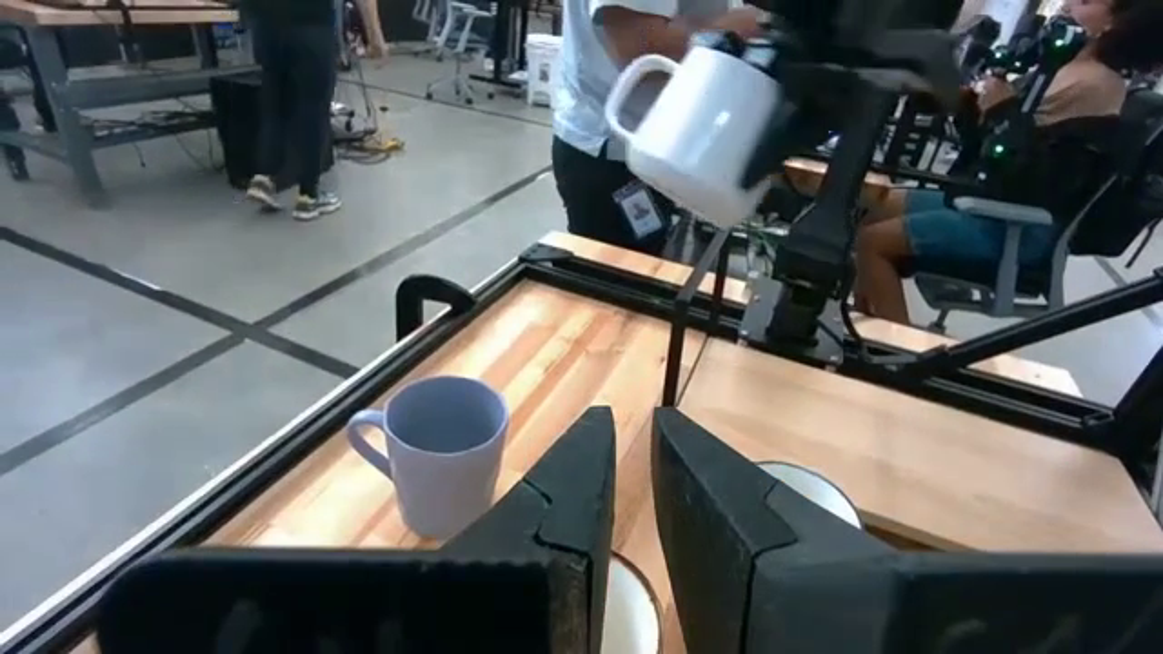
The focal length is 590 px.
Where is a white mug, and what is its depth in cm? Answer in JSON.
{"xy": [700, 126], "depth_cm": 38.1}
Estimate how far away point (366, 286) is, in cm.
250.7
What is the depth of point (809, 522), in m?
0.07
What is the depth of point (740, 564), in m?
0.06
